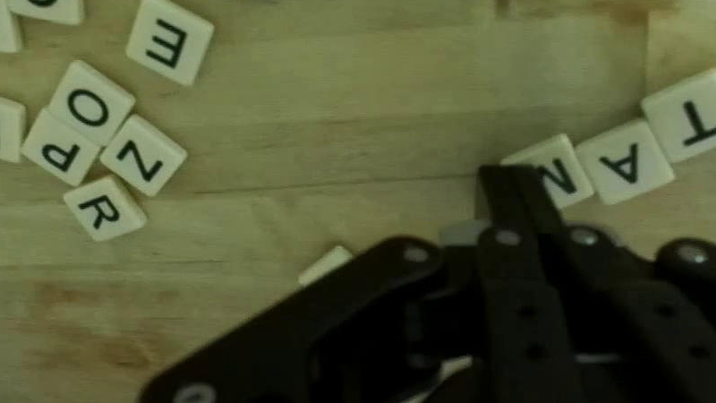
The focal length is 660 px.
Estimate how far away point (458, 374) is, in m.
0.094
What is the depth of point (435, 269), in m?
0.117
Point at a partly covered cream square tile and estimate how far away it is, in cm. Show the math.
Location: (568, 172)
Endpoints: (532, 145), (562, 208)
Size in pixels = √((562 − 532)² + (208 − 145)²) = 70 px
Actual size ≈ 1.9 cm
Distance = focal length × actual size / size in pixels = 660 × 1.9 / 70 = 17.9 cm
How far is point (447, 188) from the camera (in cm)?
18.0
